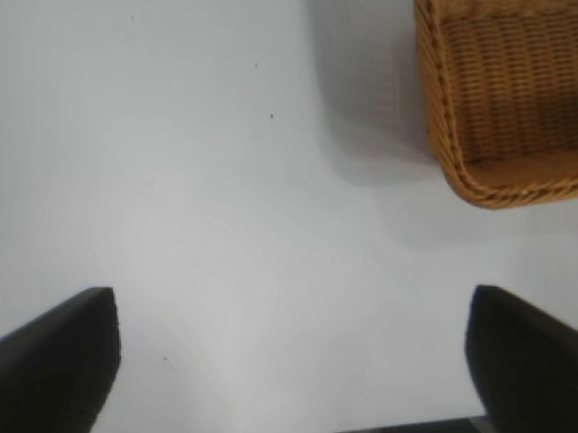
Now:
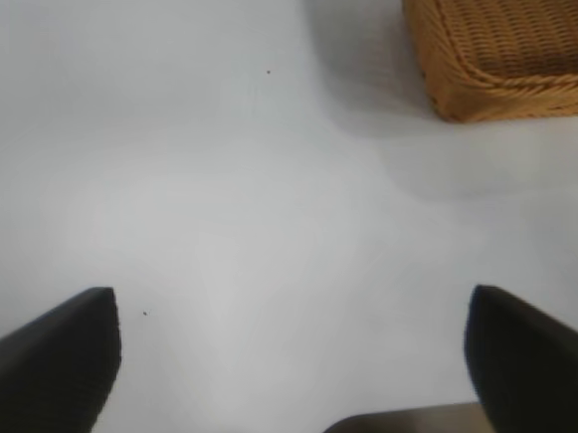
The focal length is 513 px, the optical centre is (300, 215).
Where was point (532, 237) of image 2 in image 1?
[509, 285]
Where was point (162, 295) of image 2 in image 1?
[178, 349]
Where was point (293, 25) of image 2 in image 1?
[298, 56]
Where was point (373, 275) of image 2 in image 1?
[361, 326]
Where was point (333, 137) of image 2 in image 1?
[333, 190]
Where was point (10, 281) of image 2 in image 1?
hidden
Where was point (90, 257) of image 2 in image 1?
hidden
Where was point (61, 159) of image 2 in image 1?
[76, 224]
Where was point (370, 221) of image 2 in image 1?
[362, 275]
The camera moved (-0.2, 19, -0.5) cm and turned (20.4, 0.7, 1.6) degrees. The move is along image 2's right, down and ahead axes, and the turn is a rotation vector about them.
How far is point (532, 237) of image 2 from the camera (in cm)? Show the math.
In image 1: (509, 285)
Lens distortion: small
Without the rotation = (509, 285) rotated by (-20.4, -0.7, -1.6) degrees = (531, 482)
Parallax in y = 482 − 237 = 245 px
Pixels from centre = 482 − 215 = 267 px
Depth = (focal length × move down − pixels from centre × move ahead) ÷ parallax = (513 × 19 − 267 × (-0.5)) ÷ 245 = (9747 − (-133.5)) ÷ 245 = 9880.5 ÷ 245 = 40.3 cm
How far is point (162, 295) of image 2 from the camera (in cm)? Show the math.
In image 1: (178, 349)
Lens distortion: small
Without the rotation = (178, 349) rotated by (-20.4, -0.7, -1.6) degrees = (156, 580)
Parallax in y = 580 − 295 = 285 px
Pixels from centre = 580 − 215 = 365 px
Depth = (focal length × move down − pixels from centre × move ahead) ÷ parallax = (513 × 19 − 365 × (-0.5)) ÷ 285 = (9747 − (-182.5)) ÷ 285 = 9929.5 ÷ 285 = 34.8 cm
